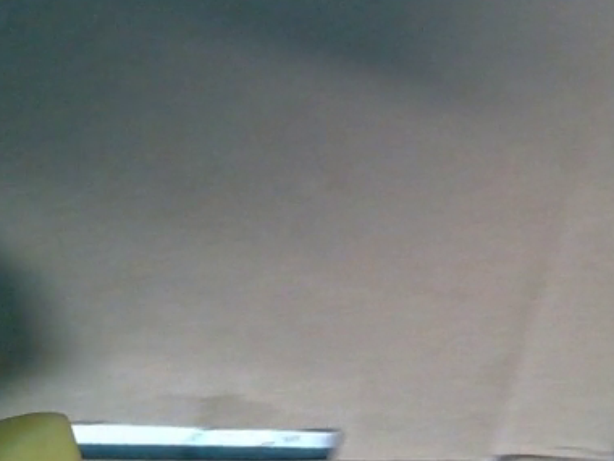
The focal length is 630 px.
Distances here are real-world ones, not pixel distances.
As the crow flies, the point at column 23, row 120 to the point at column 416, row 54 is 0.076 m.
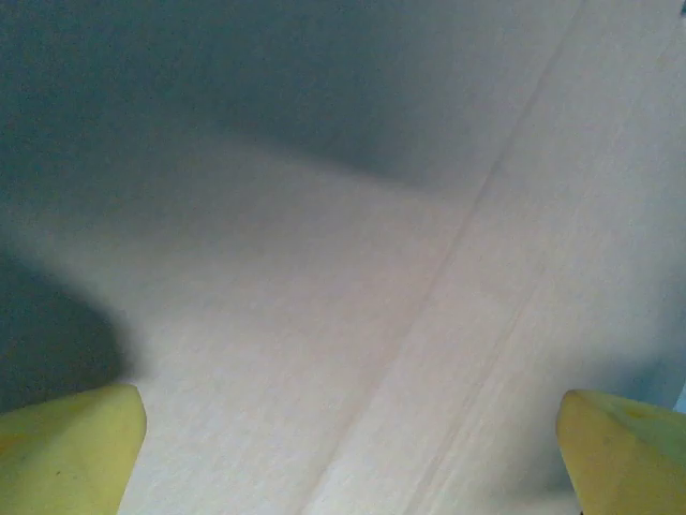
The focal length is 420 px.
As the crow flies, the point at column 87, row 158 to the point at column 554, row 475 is 0.266 m.
